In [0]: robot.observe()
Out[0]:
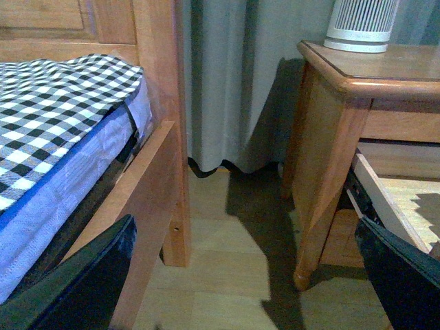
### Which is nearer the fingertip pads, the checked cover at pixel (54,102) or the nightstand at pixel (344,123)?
checked cover

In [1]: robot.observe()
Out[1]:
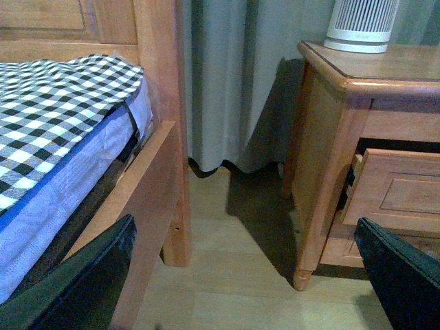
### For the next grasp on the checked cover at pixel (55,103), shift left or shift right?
left

